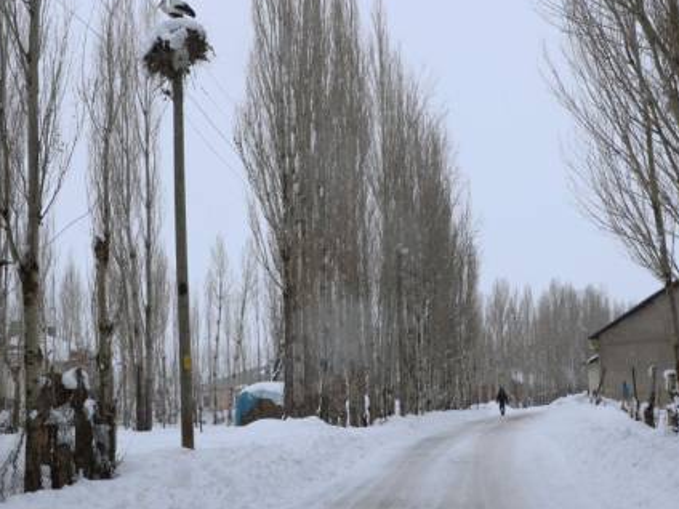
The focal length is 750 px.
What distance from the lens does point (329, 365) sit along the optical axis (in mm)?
25466

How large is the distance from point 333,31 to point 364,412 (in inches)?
508

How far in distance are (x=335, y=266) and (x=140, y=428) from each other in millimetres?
7892

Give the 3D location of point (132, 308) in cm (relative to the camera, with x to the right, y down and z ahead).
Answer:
(-758, 197, 2771)

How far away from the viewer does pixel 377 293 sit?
29399 millimetres

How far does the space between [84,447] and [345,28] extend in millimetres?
18116

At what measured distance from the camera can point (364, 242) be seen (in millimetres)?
27353

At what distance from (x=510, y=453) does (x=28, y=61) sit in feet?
37.0

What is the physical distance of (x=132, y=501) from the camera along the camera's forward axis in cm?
821

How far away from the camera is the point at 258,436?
16.0 meters

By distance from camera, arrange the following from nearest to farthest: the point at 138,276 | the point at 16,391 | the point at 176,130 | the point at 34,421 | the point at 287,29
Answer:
the point at 34,421
the point at 16,391
the point at 176,130
the point at 287,29
the point at 138,276

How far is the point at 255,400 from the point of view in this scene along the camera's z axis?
99.1 feet

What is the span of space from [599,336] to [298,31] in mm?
26993

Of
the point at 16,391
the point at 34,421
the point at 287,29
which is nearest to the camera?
the point at 34,421

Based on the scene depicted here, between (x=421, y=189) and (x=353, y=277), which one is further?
(x=421, y=189)

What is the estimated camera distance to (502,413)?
120 feet

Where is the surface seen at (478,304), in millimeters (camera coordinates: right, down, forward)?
(9278, 3376, 49697)

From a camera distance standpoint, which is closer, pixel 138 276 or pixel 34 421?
pixel 34 421

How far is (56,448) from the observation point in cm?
913

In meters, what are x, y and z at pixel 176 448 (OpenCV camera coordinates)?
(-2.72, 3.27, 12.65)

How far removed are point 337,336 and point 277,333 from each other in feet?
30.4

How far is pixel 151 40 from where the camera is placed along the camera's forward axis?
1370cm

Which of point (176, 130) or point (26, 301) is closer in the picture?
point (26, 301)
